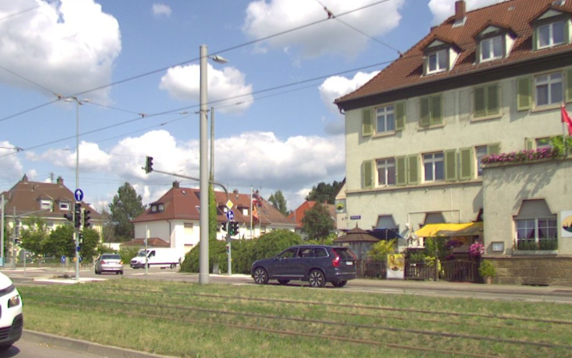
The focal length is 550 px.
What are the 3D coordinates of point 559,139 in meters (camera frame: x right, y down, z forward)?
(10.89, -1.48, 23.22)

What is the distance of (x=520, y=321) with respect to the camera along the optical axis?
10365 millimetres

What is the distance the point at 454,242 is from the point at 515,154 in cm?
499

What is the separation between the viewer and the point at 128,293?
16.9m

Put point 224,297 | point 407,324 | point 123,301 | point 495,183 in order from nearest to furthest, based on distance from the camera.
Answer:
point 407,324 < point 123,301 < point 224,297 < point 495,183

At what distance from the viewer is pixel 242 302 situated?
13.8 m

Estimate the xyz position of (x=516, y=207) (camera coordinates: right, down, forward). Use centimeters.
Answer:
(949, 122, 2354)

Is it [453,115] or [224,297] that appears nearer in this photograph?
[224,297]

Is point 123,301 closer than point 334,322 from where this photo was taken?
No

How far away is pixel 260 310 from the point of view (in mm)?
11762

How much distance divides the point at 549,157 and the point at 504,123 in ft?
19.7

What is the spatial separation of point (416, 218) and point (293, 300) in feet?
58.7

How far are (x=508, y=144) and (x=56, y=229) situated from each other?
5765 cm

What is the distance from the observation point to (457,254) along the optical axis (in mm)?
29146

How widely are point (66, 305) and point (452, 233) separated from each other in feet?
64.8

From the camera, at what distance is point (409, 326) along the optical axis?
30.9ft

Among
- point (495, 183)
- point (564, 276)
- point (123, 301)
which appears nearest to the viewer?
point (123, 301)

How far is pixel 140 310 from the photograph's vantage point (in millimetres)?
11783

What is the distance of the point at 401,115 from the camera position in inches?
1253

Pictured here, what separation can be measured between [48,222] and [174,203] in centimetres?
1684

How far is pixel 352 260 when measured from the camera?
21.6 m

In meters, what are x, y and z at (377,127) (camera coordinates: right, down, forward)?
(5.32, -2.85, 33.14)

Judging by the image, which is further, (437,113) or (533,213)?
(437,113)
